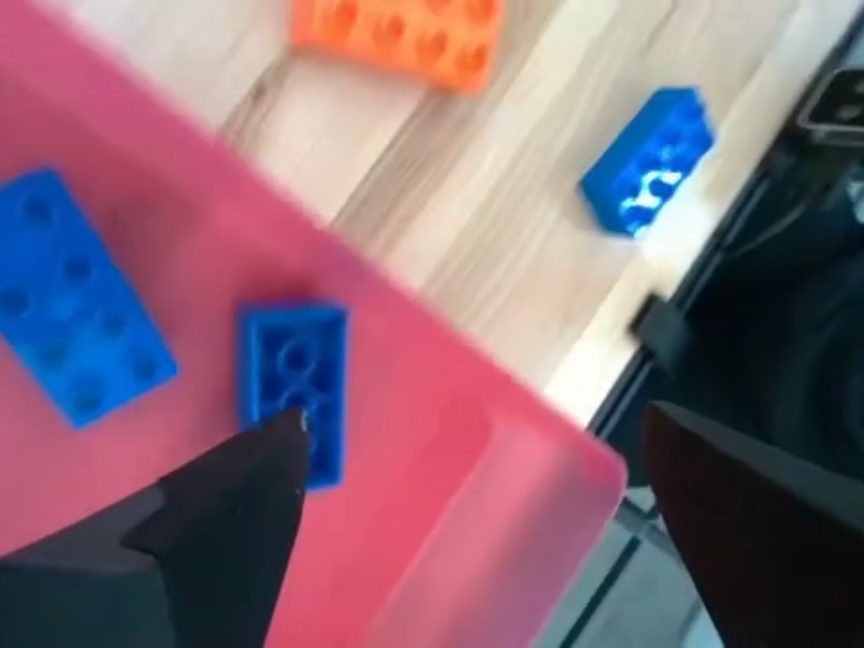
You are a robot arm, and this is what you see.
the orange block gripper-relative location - Left 0.009 m, then up 0.081 m, then forward 0.120 m.
